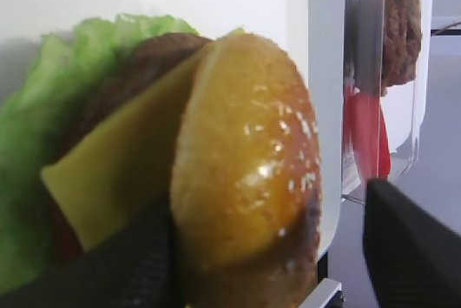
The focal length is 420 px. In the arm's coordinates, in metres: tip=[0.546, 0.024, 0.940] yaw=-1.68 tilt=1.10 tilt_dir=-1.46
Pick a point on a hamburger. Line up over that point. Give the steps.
Hamburger: at (132, 111)
Where the gripper would land: (282, 227)
Error right in the picture ≈ -0.016 m
Error up in the picture ≈ 0.032 m
Picture right, in the arm's axes = (cos(yaw), sin(yaw)) = (cos(-1.68), sin(-1.68)) = (-0.109, -0.994)
Picture up, in the arm's axes = (-sin(yaw), cos(yaw)) = (0.994, -0.109)
Move = error right · picture right + error up · picture up = -0.016 · (-0.109, -0.994) + 0.032 · (0.994, -0.109) = (0.034, 0.012) m
Target = tip + move = (0.546, 0.024) + (0.034, 0.012) = (0.580, 0.036) m
Distance to move = √(0.034² + 0.012²) = 0.036 m
Lined up already (within 0.02 m)? 0.036 ≥ 0.02, so no
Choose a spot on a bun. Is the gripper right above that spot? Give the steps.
Bun: at (246, 188)
Where the gripper would land: (282, 227)
Error right in the picture ≈ -0.026 m
Error up in the picture ≈ 0.020 m
Picture right, in the arm's axes = (cos(yaw), sin(yaw)) = (cos(-1.68), sin(-1.68)) = (-0.109, -0.994)
Picture up, in the arm's axes = (-sin(yaw), cos(yaw)) = (0.994, -0.109)
Move = error right · picture right + error up · picture up = -0.026 · (-0.109, -0.994) + 0.020 · (0.994, -0.109) = (0.023, 0.024) m
Target = tip + move = (0.546, 0.024) + (0.023, 0.024) = (0.569, 0.048) m
Distance to move = √(0.023² + 0.024²) = 0.033 m
Lined up (within 0.02 m)? 0.033 ≥ 0.02, so no
